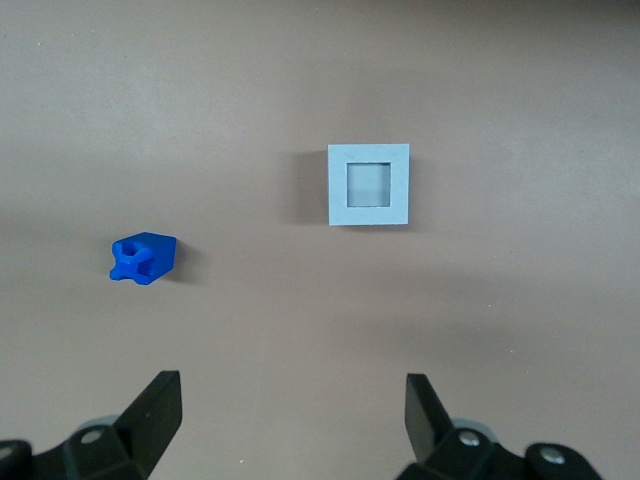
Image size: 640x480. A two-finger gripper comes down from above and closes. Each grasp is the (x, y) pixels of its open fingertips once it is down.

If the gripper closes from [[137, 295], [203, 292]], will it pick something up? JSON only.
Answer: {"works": false, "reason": "misses"}

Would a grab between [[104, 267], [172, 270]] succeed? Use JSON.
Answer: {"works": true}

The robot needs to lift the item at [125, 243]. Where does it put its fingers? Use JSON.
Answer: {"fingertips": [[101, 259], [176, 264]]}

